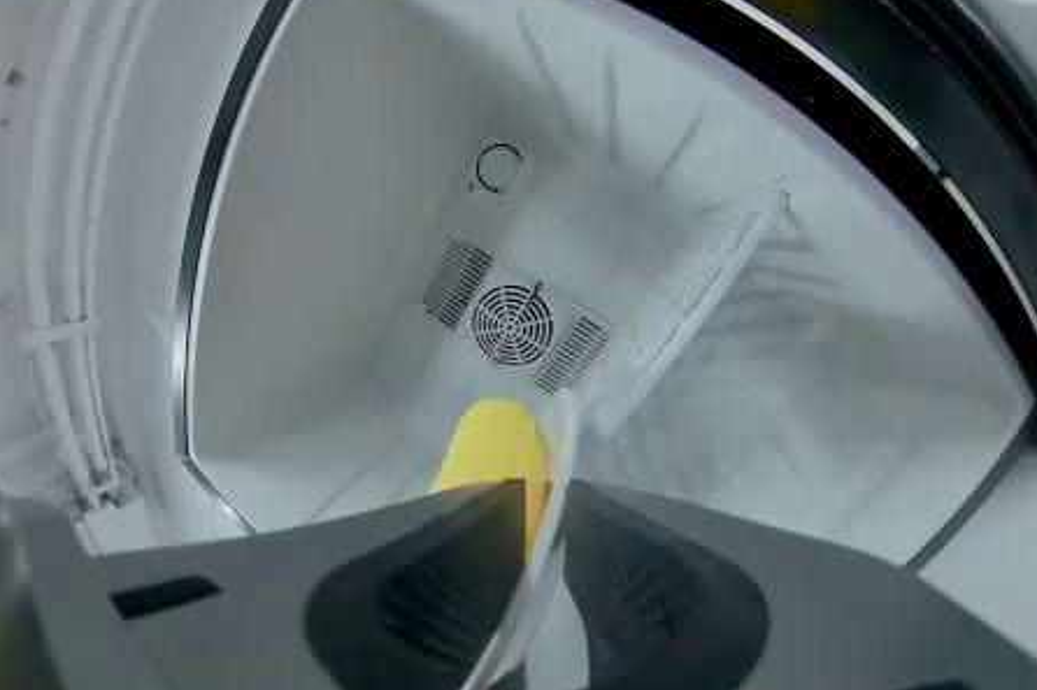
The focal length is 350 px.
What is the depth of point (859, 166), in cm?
8.8
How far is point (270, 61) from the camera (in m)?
0.122
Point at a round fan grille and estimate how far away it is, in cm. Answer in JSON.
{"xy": [510, 319], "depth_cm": 33.6}
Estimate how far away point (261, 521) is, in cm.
19.9
